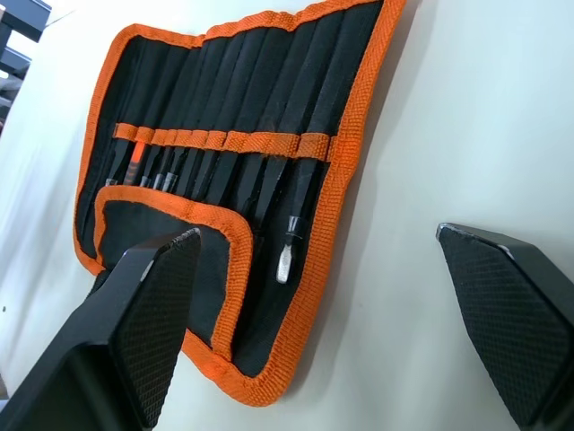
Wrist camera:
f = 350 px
The depth of the tweezers seen at (289, 242) is 119 mm.
Along the camera's viewing axis, the surface at (395, 44) is 126 mm out.
Of the surface at (430, 65) and the surface at (228, 169), the one nearer the lens is the surface at (430, 65).
Of the surface at (555, 79) and the surface at (267, 280), the one farther from the camera is the surface at (267, 280).
